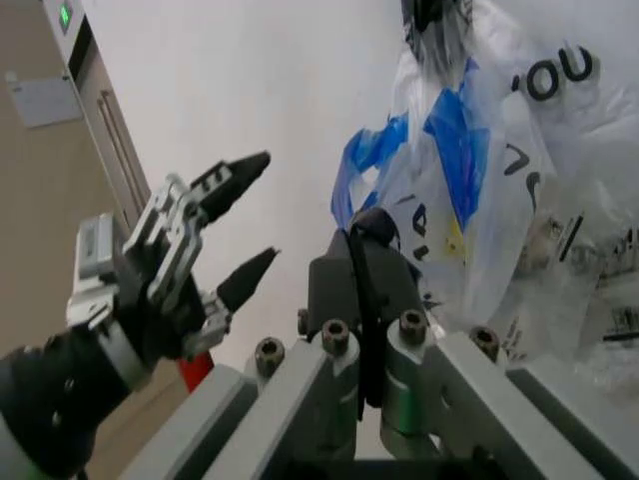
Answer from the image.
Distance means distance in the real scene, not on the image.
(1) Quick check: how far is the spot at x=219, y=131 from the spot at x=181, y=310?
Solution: 501 mm
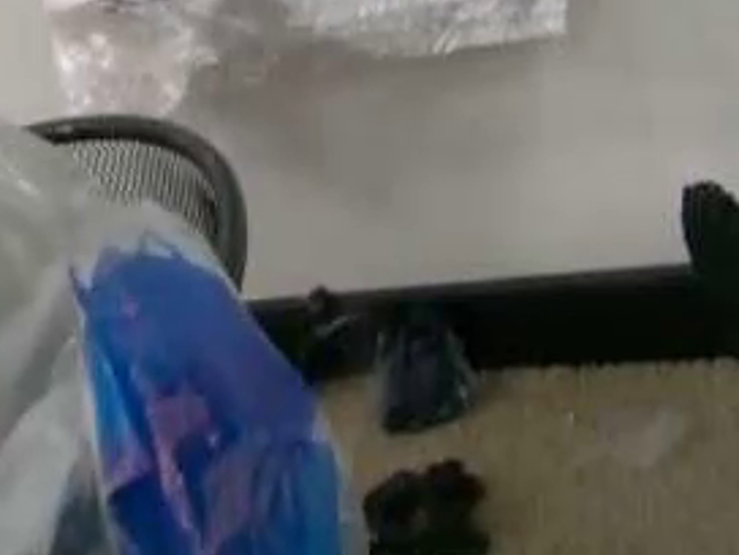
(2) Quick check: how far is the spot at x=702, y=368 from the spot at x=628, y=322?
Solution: 47 mm
